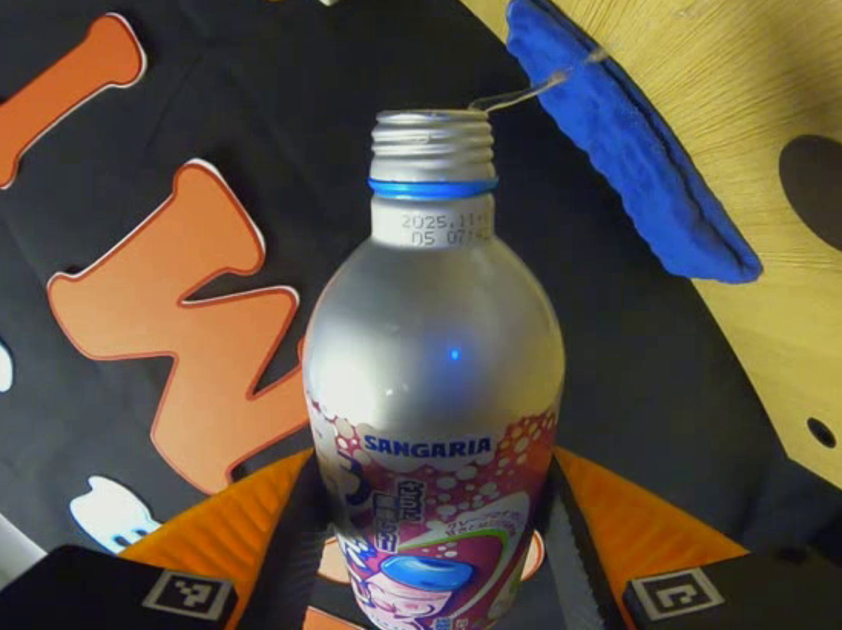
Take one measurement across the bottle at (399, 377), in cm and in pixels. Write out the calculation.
Physical size ≈ 5.5 cm
Opposite edges: (304, 377), (562, 377)
Size in pixels = 562 - 304 = 258 px
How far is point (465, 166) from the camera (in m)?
0.093
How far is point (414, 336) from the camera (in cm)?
9.0
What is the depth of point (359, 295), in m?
0.097
